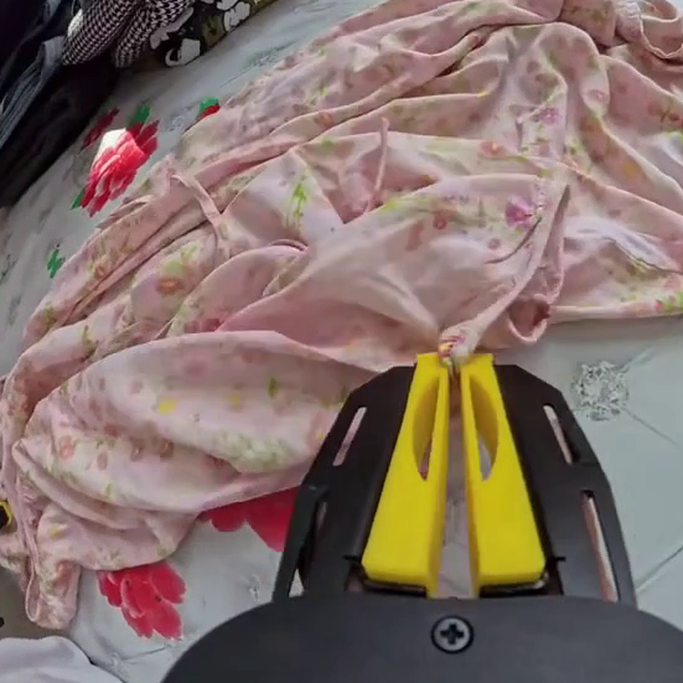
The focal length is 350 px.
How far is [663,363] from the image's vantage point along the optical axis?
0.139 metres

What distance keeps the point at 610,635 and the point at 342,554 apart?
51 mm

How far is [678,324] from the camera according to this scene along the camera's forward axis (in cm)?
13.9

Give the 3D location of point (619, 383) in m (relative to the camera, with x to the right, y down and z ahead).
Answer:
(0.149, 0.022, 0.146)

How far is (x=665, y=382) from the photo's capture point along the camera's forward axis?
5.36 inches

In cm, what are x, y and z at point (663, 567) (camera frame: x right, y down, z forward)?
(17.2, 12.9, 11.0)

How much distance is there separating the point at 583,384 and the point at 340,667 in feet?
0.579

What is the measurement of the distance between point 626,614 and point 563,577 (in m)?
0.015

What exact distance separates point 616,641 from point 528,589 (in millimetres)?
21

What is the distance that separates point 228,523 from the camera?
20.3cm

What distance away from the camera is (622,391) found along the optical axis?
0.144 meters

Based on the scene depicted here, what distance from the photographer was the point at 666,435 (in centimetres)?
12.9

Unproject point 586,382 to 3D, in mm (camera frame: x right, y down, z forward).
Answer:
(130, 21, 153)

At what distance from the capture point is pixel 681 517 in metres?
0.113

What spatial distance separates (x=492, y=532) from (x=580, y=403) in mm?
135

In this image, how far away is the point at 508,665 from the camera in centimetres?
3.2

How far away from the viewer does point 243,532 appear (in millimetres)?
198
